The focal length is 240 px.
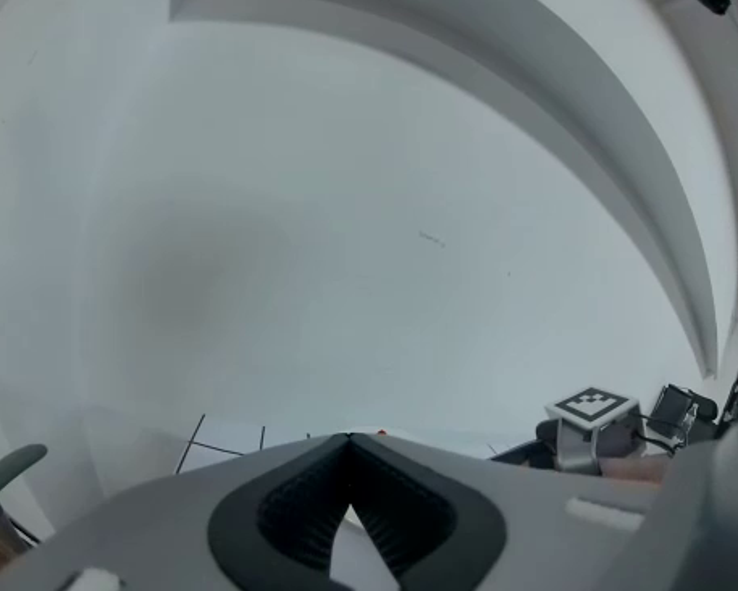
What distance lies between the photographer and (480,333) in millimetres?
425

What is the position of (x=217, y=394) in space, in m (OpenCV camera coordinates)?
(-0.251, 0.162, 0.340)

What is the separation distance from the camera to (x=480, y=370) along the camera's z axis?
437 millimetres

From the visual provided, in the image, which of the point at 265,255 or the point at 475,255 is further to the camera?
the point at 475,255

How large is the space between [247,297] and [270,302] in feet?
0.114

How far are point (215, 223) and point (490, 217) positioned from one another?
44.0cm

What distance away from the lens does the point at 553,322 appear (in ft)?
1.527

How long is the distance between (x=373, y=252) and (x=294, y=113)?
0.798 feet

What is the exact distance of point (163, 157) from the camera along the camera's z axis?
10.94 inches

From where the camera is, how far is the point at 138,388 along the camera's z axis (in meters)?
0.306

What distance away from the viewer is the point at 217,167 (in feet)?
0.986

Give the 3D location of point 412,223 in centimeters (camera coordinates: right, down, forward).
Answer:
(6.8, -11.2, 37.2)

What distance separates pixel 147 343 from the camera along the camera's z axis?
305mm

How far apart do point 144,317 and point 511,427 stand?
770mm

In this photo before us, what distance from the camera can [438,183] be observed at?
372 millimetres

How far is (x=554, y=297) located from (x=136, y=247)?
77.7 cm

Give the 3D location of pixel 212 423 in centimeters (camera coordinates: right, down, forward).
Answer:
(-16.6, 13.4, 20.7)

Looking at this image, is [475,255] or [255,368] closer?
[255,368]

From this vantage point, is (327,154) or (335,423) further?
(335,423)

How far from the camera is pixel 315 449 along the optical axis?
0.086 m

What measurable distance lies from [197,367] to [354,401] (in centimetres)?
26.8
